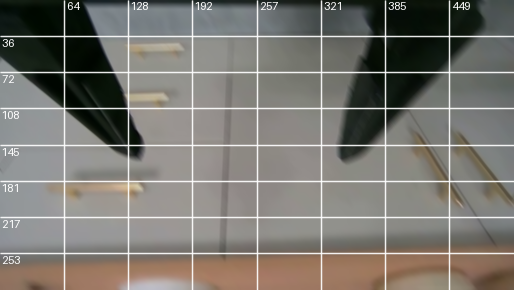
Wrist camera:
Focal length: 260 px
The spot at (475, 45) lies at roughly 699 mm from the camera.
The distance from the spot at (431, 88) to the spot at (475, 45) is 286 mm.
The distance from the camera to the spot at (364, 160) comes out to 423 mm.
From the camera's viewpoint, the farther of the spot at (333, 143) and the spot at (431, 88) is the spot at (431, 88).
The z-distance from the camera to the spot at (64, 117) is 495 mm.
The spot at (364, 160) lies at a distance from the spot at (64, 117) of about 550 mm.
